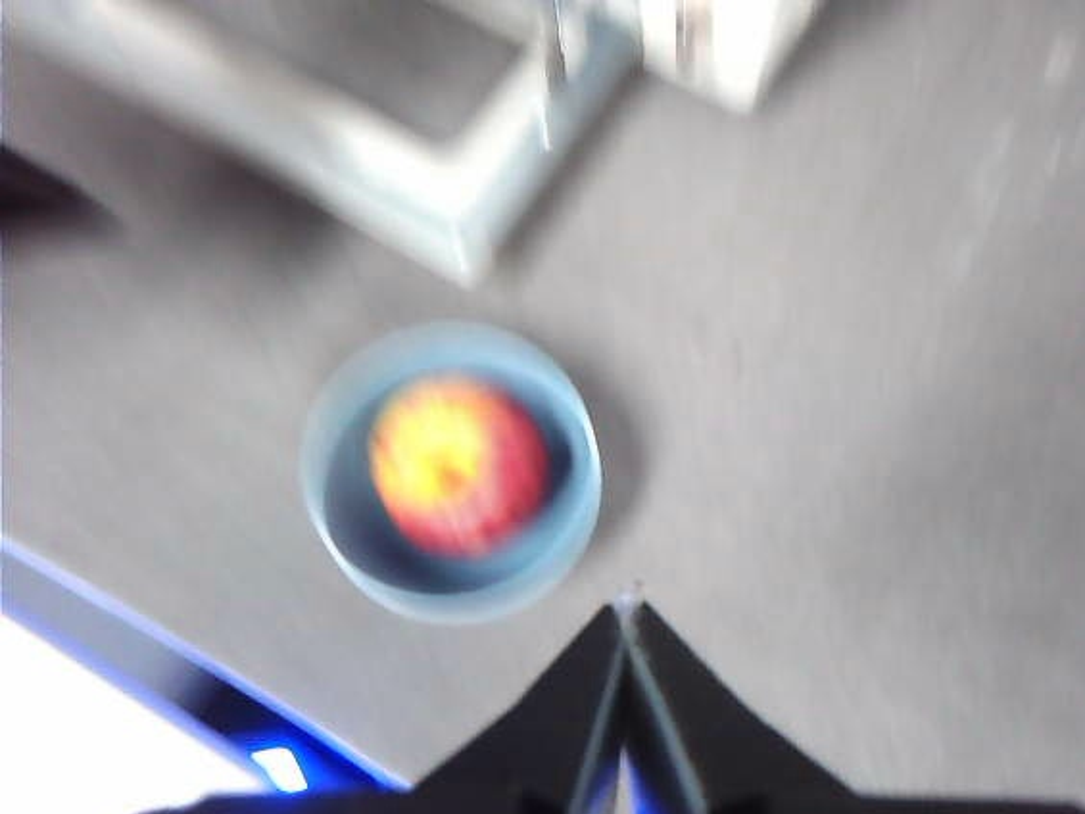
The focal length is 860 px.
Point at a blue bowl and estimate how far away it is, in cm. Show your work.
Pixel: (419, 584)
Edge pixels: (321, 538), (584, 407)
Size in the image = √((584 − 321)² + (538 − 407)²) = 294 px
Real size ≈ 12.2 cm
Distance from the camera = focal length × real size / size in the image = 860 × 12.2 / 294 = 35.7 cm
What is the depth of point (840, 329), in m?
0.442
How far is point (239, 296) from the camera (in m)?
0.436
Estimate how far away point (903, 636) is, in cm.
41.2
